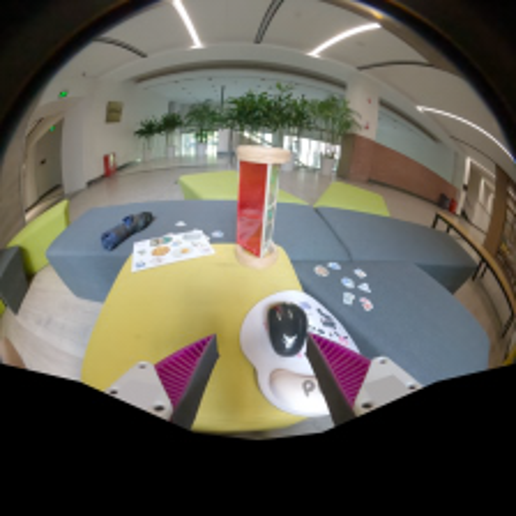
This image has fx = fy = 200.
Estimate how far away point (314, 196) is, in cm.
259.7
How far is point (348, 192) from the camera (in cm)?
138.8
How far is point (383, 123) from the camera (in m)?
4.037
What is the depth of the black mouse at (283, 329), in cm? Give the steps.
True size ≈ 5.5 cm
Edge pixels: (268, 329), (305, 329)
Apparent size = 305 - 268 = 37 px
Distance = focal length · true size / apparent size = 200 · 5.5 / 37 = 29.7 cm
